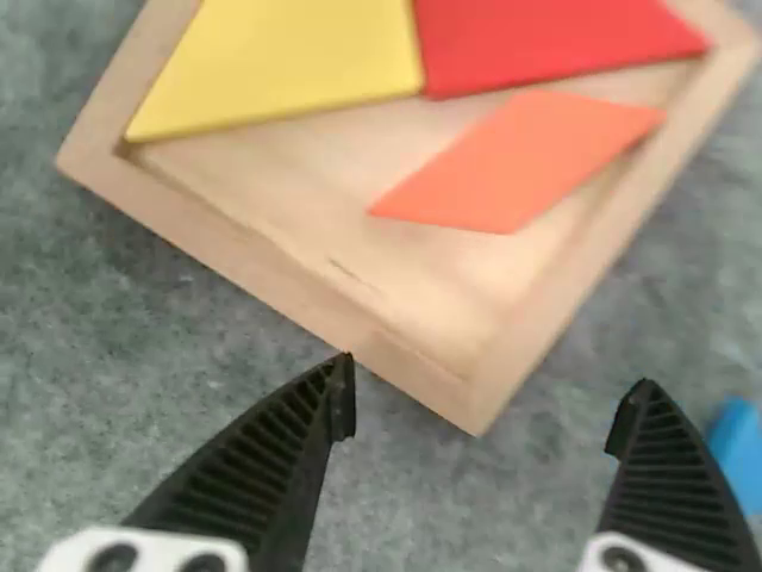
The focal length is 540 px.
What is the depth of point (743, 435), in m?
0.143
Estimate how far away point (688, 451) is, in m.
0.097
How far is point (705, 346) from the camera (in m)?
0.148
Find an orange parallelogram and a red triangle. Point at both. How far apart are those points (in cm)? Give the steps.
Orange parallelogram: at (518, 156), depth ≈ 13.0 cm
Red triangle: at (536, 36), depth ≈ 12.2 cm
Difference in the image plane ≈ 2.5 cm
Depth difference = 13.0 - 12.2 = 0.8 cm
Distance = √(difference in the image plane² + depth difference²) = √(2.5² + 0.8²) = 2.6 cm
